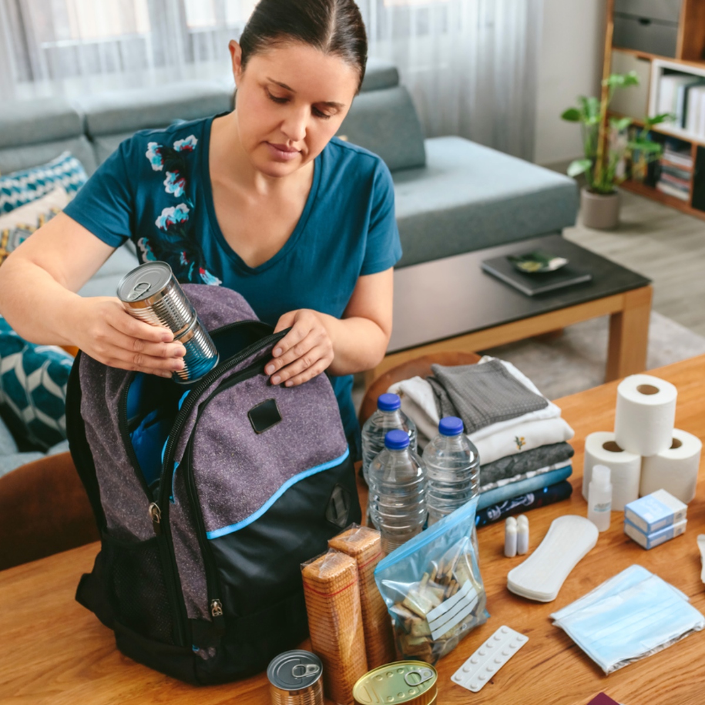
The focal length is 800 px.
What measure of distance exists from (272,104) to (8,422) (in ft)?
3.89

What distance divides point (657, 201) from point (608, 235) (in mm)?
593

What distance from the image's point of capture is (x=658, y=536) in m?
1.07

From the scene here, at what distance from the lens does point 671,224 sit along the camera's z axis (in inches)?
160

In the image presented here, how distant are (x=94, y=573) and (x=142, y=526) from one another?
14 cm

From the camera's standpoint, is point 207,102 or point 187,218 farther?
point 207,102

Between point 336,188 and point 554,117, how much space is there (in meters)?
4.15

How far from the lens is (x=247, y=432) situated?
88 centimetres

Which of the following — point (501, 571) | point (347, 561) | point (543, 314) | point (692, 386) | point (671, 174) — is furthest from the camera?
point (671, 174)

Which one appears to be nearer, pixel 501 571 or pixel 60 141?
pixel 501 571

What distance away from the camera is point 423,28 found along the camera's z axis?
4.38 m

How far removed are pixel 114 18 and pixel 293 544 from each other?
11.5ft

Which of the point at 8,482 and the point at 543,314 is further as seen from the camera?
the point at 543,314

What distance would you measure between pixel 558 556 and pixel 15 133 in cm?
283

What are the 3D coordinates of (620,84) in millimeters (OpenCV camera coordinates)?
(1422, -1422, 4215)

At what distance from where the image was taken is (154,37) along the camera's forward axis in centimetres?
384

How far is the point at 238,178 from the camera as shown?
3.67 feet

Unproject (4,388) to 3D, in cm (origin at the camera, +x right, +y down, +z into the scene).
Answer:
(-77, 8, 176)

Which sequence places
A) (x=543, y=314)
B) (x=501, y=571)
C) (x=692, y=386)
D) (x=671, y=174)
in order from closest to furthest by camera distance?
1. (x=501, y=571)
2. (x=692, y=386)
3. (x=543, y=314)
4. (x=671, y=174)

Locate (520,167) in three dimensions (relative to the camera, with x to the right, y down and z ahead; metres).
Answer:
(0.79, -0.87, 3.73)

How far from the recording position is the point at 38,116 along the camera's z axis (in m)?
3.16

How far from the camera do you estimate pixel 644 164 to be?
14.3 feet

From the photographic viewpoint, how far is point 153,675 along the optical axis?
922mm
